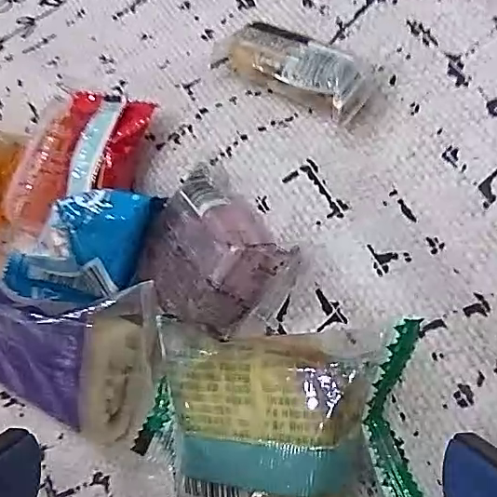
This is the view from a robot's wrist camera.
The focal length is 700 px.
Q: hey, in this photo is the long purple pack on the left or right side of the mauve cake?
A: left
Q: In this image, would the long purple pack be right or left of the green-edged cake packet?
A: left
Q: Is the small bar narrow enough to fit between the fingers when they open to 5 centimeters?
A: yes
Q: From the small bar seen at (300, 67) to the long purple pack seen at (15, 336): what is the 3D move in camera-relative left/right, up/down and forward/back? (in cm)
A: 8.9 to the left, 8.4 down, 0.3 back
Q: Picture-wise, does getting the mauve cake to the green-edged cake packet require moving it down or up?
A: down
